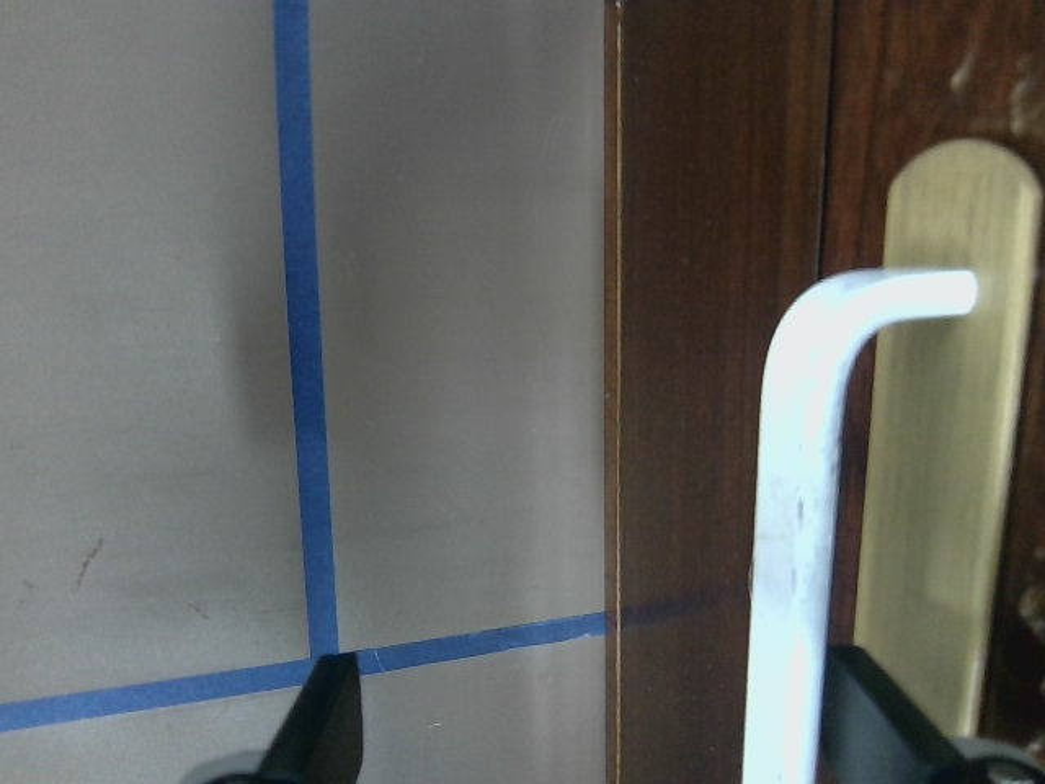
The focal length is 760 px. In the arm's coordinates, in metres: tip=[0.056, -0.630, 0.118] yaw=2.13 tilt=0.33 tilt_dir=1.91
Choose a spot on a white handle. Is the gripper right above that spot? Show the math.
White handle: pixel (800, 541)
Spot straight below the gripper: (454, 494)
Gap right in the image ≈ 0.025 m
Gap up in the image ≈ 0.038 m (measured parallel to the ground, though from here the point appears below the landing spot)
Image right, in the arm's axes = (cos(yaw), sin(yaw)) = (cos(2.13), sin(2.13)) = (-0.531, 0.848)
Image up, in the arm's axes = (-sin(yaw), cos(yaw)) = (-0.848, -0.531)
Move = gap right × image right + gap up × image up = 0.025 × (-0.531, 0.848) + 0.038 × (-0.848, -0.531) = (-0.045, 0.001) m
Target = tip + move = (0.056, -0.630) + (-0.045, 0.001) = (0.011, -0.629) m
Length of the move = √((-0.045)² + 0.001²) = 0.045 m
Lined up (within 0.02 m)? 0.045 ≥ 0.02, so no
